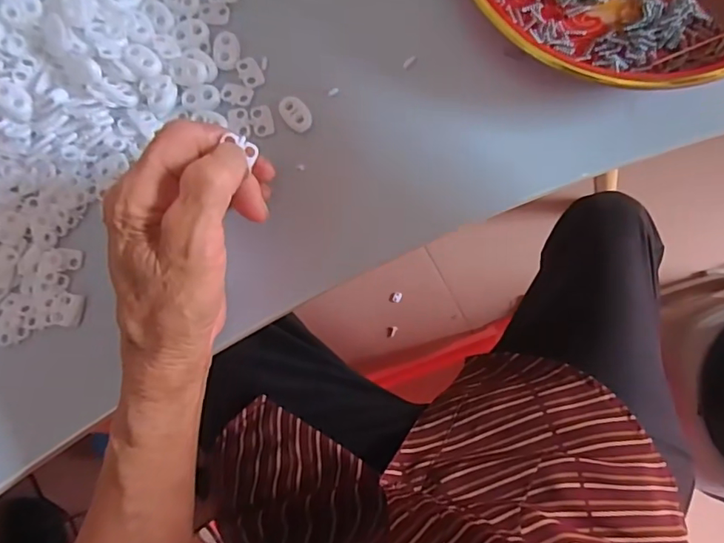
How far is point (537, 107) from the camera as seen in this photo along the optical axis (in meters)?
0.291

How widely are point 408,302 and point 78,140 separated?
29.11 inches

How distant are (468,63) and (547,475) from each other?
0.309 m

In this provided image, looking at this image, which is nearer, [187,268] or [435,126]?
[187,268]

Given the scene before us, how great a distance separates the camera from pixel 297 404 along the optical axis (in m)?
0.506

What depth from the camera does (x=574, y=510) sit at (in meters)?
0.379

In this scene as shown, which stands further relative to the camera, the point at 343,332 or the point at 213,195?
the point at 343,332

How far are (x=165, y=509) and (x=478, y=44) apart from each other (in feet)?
1.020

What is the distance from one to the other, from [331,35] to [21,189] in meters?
0.199

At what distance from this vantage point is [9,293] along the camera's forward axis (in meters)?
0.322

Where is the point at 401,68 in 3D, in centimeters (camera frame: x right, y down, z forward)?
(2.6, -11.9, 30.7)

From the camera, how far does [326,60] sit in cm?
31.3

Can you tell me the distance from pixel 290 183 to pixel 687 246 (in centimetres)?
95.3

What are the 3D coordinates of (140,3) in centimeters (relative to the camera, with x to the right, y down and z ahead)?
(-12.5, -15.5, 32.2)

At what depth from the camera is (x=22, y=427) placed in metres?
0.398

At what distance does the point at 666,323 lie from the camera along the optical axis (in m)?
0.682

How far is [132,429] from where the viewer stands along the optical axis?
0.876 feet

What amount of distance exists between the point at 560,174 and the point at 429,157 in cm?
7.7

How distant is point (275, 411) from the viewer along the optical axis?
0.496 meters

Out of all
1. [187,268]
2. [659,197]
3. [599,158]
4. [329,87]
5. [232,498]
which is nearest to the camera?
[187,268]

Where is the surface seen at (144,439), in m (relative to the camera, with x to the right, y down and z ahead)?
(-0.105, 0.083, 0.271)

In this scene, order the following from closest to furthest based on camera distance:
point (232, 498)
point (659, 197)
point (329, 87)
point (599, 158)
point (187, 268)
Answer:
point (187, 268), point (599, 158), point (329, 87), point (232, 498), point (659, 197)

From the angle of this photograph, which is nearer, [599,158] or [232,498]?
[599,158]
